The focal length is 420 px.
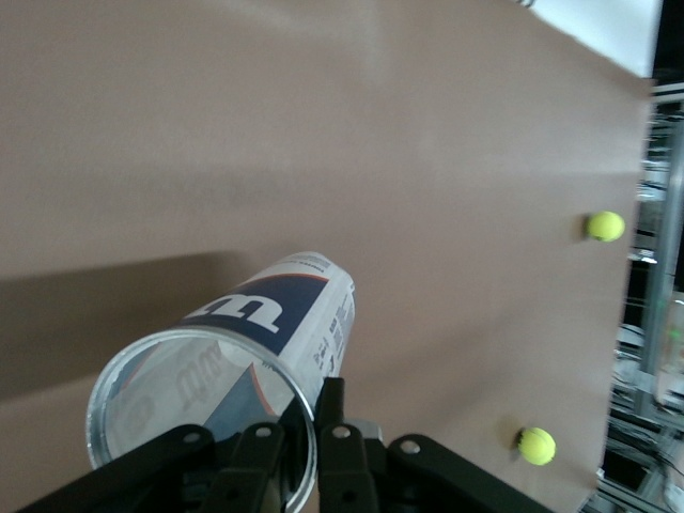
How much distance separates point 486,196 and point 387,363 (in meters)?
0.296

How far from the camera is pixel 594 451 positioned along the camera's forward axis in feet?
4.057

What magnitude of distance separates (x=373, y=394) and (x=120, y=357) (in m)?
0.403

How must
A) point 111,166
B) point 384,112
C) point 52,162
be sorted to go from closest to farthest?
1. point 52,162
2. point 111,166
3. point 384,112

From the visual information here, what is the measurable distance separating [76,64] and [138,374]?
21.9 centimetres

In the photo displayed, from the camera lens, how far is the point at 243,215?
1.170 feet

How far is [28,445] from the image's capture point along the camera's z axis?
0.899 feet

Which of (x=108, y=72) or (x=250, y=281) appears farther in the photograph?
(x=108, y=72)

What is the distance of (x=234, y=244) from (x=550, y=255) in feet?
2.226

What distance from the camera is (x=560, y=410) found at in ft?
3.210

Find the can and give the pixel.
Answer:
(251, 336)

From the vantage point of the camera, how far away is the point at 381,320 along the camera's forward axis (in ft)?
1.631

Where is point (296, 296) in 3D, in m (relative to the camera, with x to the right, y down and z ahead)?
(-0.021, 0.015, 0.179)

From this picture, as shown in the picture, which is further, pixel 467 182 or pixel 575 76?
pixel 575 76

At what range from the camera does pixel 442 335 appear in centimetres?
59.2

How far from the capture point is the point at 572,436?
1.071 metres

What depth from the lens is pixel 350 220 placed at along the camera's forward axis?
44.1cm

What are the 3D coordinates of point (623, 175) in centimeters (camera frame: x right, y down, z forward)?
(72.1, -22.1, 106.4)
